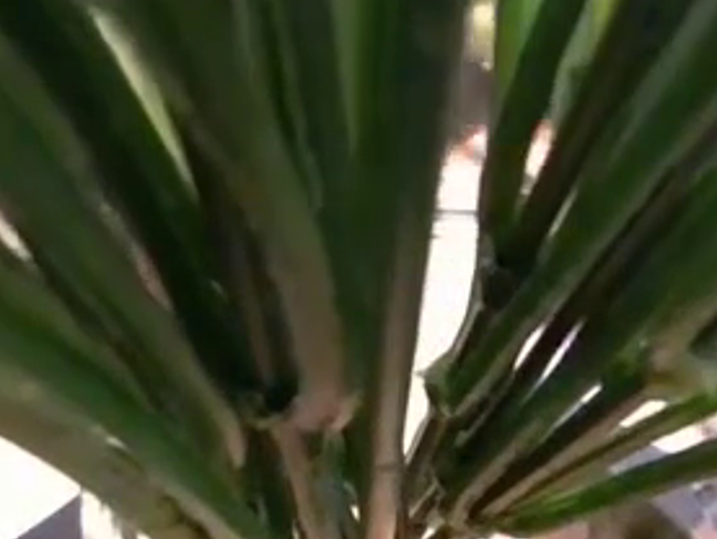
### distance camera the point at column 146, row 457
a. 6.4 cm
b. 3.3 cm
a

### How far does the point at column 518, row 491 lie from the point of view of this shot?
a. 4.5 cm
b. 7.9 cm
b

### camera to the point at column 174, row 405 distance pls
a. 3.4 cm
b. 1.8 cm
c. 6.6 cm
c

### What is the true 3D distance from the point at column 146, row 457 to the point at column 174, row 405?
0.5 cm.

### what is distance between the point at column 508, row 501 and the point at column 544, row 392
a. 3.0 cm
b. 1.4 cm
b

